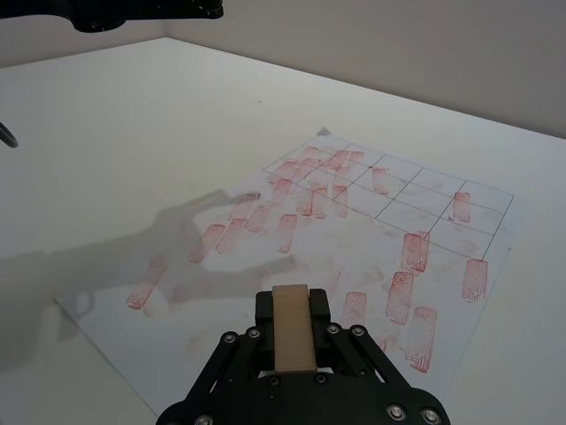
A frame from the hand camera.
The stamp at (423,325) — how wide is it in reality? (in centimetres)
1.4 centimetres
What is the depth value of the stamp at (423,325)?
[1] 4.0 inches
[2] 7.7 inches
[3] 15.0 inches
[2] 7.7 inches
